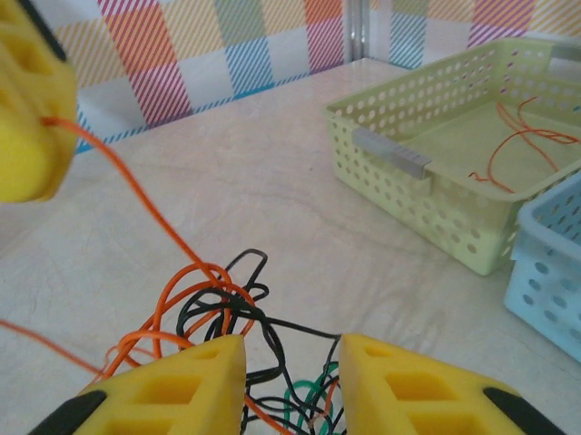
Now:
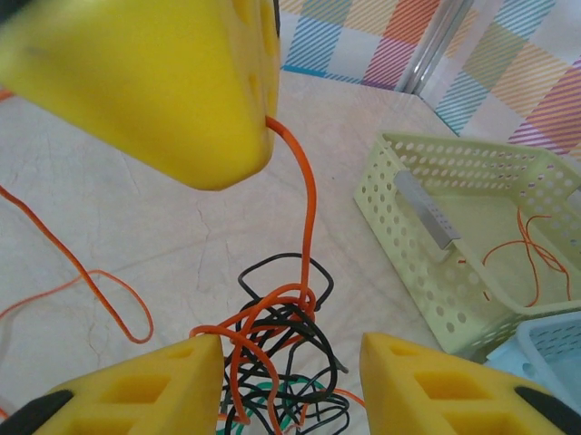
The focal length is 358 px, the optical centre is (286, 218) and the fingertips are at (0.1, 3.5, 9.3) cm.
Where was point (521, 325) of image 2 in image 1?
[520, 214]
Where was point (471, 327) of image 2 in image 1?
[487, 238]
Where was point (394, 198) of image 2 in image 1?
[364, 157]
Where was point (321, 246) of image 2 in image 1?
[321, 234]
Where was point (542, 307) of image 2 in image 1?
[540, 185]
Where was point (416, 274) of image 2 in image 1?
[418, 215]
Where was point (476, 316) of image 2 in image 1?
[484, 226]
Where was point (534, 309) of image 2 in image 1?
[531, 191]
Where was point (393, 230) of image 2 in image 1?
[380, 187]
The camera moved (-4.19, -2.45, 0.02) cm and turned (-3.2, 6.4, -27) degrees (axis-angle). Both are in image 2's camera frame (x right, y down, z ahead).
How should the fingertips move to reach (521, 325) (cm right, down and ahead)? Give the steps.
In image 1: (520, 214)
Lens distortion: small
Without the rotation = (520, 214) rotated by (3.2, -6.4, 27) degrees = (450, 286)
Disparity in x = 450 - 521 = -71 px
Pixels from centre = 450 - 286 = 164 px
Depth = (focal length · move right - pixels from centre · move ahead) / disparity = (358 · (-4.19) - 164 · 0.02) / (-71) = (-1500.02 - 3.28) / (-71) = -1503.3 / (-71) = 21.2 cm
Right of the camera ≈ 14.2 cm
Down from the camera ≈ 6.4 cm
Offset = (right, down, depth) - fingertips = (14.2, 6.4, 21.2) - (0.1, 3.5, 9.3) = (14.1, 2.9, 11.9) cm
Between the fingers? no
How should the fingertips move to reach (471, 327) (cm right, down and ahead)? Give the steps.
In image 1: (487, 238)
Lens distortion: small
Without the rotation = (487, 238) rotated by (3.2, -6.4, 27) degrees = (413, 293)
Disparity in x = 413 - 471 = -58 px
Pixels from centre = 413 - 286 = 127 px
Depth = (focal length · move right - pixels from centre · move ahead) / disparity = (358 · (-4.19) - 127 · 0.02) / (-58) = (-1500.02 - 2.54) / (-58) = -1502.56 / (-58) = 25.9 cm
Right of the camera ≈ 13.6 cm
Down from the camera ≈ 8.0 cm
Offset = (right, down, depth) - fingertips = (13.6, 8.0, 25.9) - (0.1, 3.5, 9.3) = (13.5, 4.5, 16.6) cm
Between the fingers? no
